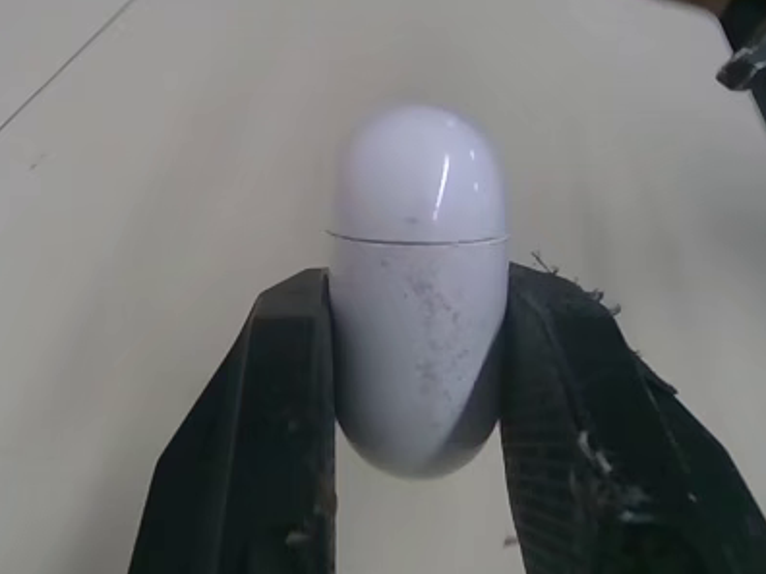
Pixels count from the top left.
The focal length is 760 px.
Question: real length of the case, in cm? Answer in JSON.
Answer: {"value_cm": 4.0}

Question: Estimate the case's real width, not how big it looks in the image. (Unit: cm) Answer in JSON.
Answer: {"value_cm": 1.9}

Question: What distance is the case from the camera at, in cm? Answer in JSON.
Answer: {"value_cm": 7.8}

